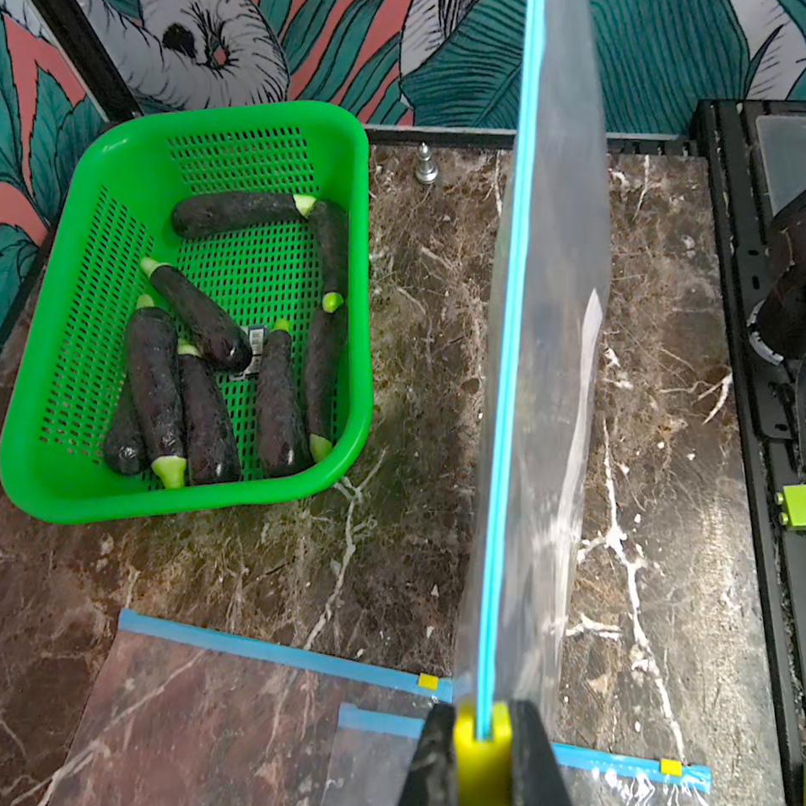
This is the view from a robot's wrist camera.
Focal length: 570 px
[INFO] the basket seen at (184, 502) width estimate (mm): 270
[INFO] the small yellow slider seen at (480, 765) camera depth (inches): 3
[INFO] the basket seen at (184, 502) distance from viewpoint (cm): 38
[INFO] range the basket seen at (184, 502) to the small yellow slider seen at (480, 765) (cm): 37
